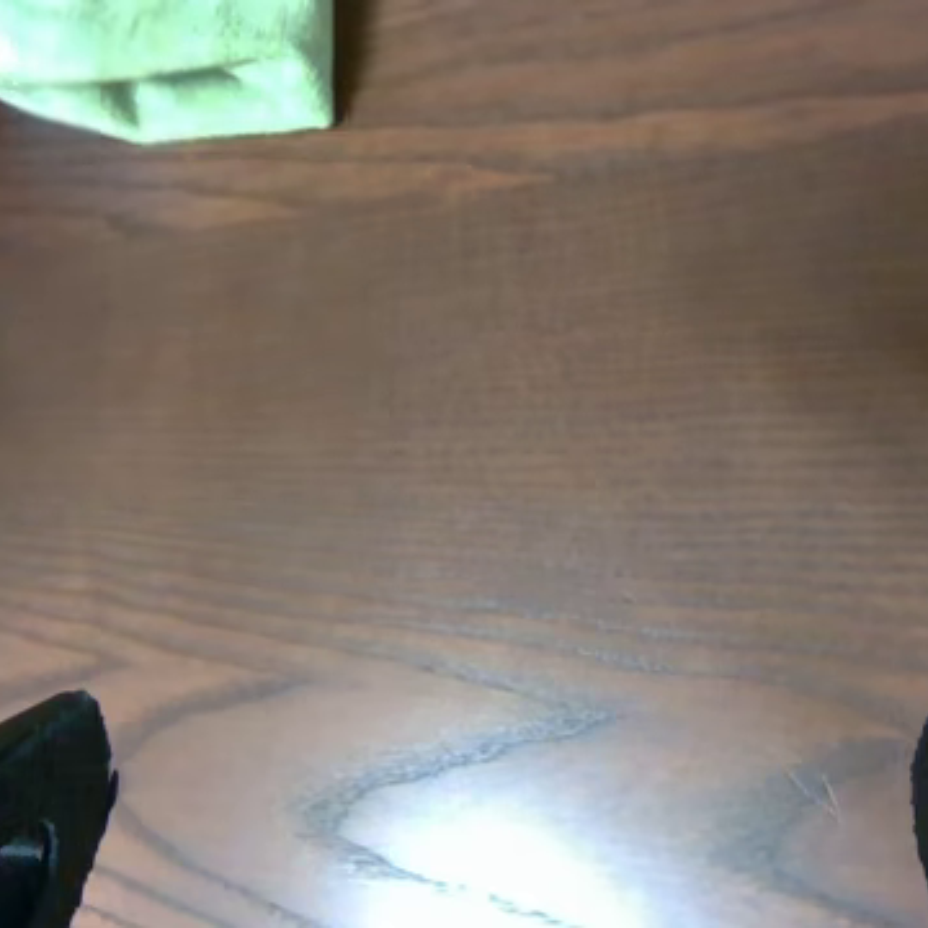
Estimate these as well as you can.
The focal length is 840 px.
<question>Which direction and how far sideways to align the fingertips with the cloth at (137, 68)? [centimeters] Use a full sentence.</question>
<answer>The left/right gap between the gripper fingers and the cloth at (137, 68) measures 13.6 cm to the left.</answer>
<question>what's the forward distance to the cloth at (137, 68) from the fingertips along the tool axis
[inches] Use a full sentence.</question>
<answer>Looking down the gripper's axis, the fingertips are behind the cloth at (137, 68) by 10.4 in.</answer>
